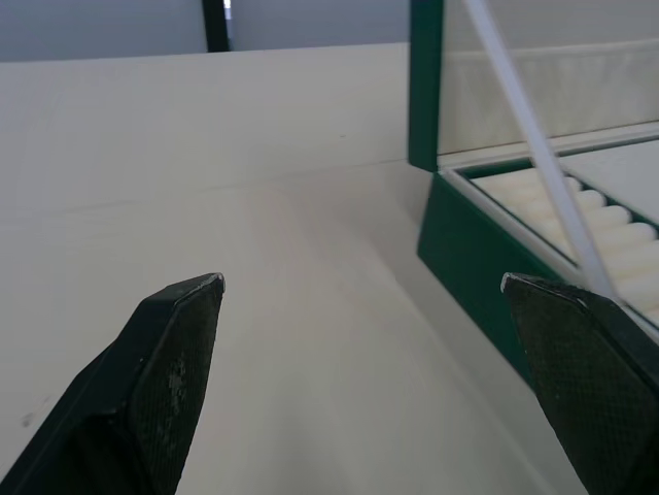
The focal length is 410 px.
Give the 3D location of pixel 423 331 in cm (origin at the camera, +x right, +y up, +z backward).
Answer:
(5.0, -4.3, -21.0)

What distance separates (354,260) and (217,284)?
0.529 feet

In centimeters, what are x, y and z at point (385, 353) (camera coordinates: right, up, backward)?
(2.8, -5.1, -19.8)

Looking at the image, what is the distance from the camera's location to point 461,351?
0.20 m

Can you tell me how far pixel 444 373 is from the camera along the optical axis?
0.19 meters

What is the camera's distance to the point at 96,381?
0.192 ft

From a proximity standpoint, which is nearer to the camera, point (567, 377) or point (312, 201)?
point (567, 377)

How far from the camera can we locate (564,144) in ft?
0.89

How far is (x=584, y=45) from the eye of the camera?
0.854ft

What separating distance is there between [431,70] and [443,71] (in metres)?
0.02

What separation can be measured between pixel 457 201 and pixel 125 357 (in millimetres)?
185

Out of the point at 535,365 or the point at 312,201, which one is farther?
the point at 312,201

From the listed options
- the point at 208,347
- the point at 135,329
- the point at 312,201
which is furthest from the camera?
the point at 312,201

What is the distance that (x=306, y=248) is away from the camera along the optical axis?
25.9 cm

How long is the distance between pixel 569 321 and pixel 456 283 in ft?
0.50

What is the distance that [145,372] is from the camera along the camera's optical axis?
0.06 meters

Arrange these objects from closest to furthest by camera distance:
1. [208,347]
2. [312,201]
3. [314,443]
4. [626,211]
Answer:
[208,347] → [314,443] → [626,211] → [312,201]

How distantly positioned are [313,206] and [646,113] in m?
0.26

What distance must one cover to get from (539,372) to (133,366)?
0.258ft

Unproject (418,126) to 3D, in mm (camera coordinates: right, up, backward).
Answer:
(53, 71, -234)

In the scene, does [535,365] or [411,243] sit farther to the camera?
[411,243]

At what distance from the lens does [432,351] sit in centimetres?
20.1

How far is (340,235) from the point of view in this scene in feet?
0.89
